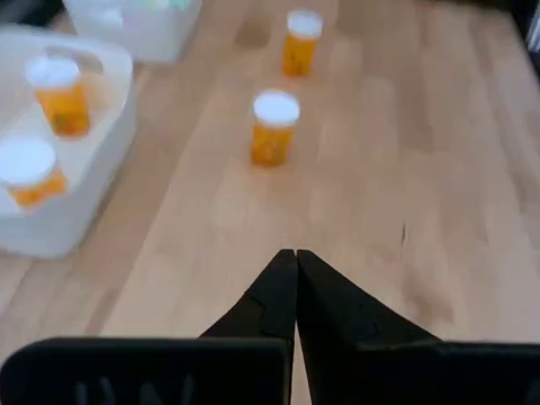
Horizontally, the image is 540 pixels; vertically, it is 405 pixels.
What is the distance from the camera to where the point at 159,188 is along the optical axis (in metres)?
0.354

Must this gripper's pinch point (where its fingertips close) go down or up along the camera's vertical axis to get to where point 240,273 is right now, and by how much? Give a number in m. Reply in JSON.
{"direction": "down", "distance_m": 0.042}

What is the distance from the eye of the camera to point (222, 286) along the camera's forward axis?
0.306m

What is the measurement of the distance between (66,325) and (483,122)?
53.7cm

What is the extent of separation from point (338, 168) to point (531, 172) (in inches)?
9.87

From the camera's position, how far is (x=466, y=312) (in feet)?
1.074

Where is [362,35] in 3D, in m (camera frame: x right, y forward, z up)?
(0.148, 0.587, 0.268)

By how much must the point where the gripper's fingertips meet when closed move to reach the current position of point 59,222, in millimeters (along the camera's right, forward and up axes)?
(-165, 157, 6)

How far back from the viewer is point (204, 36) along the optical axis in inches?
20.49

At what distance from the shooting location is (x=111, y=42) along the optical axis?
43.9cm

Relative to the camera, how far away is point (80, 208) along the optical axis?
11.35 inches

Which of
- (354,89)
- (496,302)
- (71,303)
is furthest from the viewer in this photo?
(354,89)

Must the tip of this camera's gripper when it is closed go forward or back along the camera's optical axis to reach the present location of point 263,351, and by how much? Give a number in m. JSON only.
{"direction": "back", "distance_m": 0.074}

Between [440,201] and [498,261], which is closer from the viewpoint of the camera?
[498,261]

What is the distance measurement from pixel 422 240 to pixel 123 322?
0.937ft

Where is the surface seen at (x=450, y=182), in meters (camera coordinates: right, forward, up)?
(0.206, 0.420, 0.023)

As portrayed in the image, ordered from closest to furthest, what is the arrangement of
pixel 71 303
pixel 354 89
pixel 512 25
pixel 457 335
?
pixel 71 303 → pixel 457 335 → pixel 354 89 → pixel 512 25

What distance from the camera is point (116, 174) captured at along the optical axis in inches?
14.01

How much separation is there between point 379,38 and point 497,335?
1.527 ft

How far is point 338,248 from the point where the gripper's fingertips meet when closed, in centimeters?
24.4

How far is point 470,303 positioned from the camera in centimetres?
33.3

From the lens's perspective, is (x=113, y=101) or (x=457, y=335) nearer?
(x=457, y=335)

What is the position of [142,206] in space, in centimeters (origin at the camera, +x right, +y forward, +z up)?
(-12.0, 33.9, -0.4)

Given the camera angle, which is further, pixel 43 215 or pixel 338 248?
pixel 338 248

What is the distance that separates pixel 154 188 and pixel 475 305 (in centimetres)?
31.9

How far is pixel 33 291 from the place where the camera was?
0.278 meters

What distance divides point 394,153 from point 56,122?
36.7 cm
